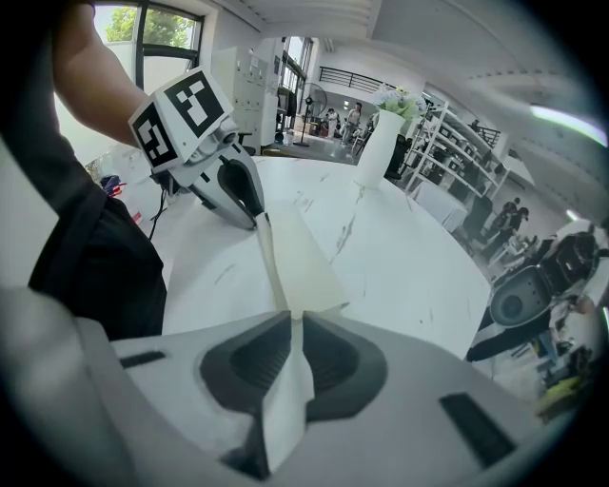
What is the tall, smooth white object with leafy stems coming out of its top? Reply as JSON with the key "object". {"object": "vase"}
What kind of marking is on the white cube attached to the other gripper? Black-and-white square fiducial markers
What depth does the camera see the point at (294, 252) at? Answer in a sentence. I'd estimate 6.6 inches.
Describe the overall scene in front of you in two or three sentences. A pale, flat, flexible item is held at one end in your gripper's jaws, above a white table, while a second gripper beside a person in dark clothing reaches the other end. A white vase of flowers stands on the table. Behind it is a bright, busy room with shelving, windows and several people.
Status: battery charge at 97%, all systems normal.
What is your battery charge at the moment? 97%
